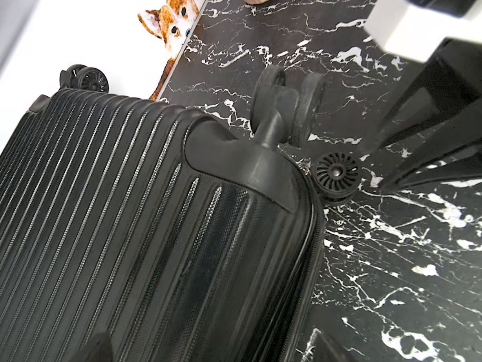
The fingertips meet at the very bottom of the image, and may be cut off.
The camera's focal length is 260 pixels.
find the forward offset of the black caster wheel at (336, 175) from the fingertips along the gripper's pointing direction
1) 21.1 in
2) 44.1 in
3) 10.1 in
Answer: 3
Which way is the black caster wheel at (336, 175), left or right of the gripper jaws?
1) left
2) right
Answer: 2
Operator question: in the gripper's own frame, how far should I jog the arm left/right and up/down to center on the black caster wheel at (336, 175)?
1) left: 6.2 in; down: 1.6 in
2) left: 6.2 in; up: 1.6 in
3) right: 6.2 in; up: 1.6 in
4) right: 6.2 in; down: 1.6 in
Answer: 4
